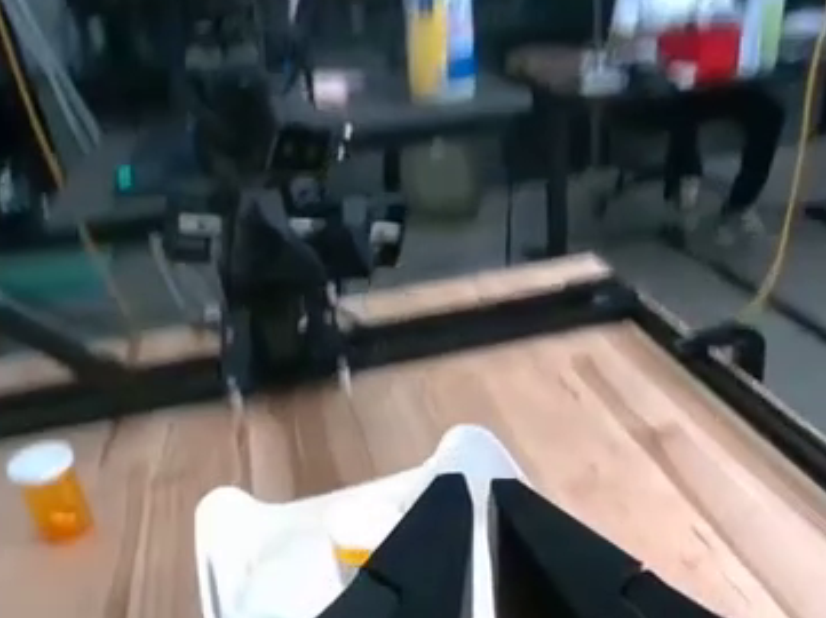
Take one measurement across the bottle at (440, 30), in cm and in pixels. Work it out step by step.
Real size ≈ 10.3 cm
Edges: (408, 33), (472, 29)
Apparent size = √((472 − 408)² + (33 − 29)²) = 64 px
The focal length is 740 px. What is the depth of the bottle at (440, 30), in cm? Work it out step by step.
Distance from the camera = focal length × real size / apparent size = 740 × 10.3 / 64 = 119.1 cm
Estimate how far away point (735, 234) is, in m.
3.069
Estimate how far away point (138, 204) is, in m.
1.104
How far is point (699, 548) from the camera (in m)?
0.498
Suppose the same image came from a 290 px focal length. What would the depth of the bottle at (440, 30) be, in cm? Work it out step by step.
Distance from the camera = focal length × real size / apparent size = 290 × 10.3 / 64 = 46.7 cm
